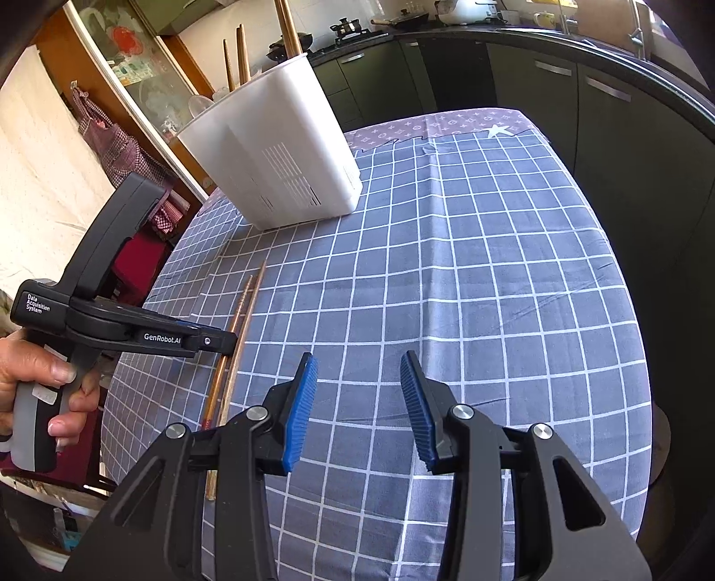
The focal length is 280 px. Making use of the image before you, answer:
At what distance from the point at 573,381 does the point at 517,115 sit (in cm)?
34.9

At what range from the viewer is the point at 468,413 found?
0.243ft

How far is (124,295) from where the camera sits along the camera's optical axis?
103.6 cm

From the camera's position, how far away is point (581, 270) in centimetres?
14.2

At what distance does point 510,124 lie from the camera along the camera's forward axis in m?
0.261

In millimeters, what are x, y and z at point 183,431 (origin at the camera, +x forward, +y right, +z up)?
(64, -52, -41)

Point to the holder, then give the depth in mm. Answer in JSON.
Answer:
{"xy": [277, 157], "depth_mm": 208}

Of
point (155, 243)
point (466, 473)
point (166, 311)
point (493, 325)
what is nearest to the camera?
point (466, 473)

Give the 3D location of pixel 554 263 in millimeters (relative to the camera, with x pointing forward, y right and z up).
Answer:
(154, 138, 22)

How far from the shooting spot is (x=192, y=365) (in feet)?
0.761

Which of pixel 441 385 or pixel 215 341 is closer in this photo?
pixel 441 385

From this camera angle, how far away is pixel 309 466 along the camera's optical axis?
14.4cm

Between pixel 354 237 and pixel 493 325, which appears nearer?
pixel 493 325

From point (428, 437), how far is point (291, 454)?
4.0 cm

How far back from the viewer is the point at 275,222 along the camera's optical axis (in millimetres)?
290

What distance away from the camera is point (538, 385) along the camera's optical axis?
0.121 meters

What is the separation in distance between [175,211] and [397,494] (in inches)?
58.61

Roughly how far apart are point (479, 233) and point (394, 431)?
0.500 feet
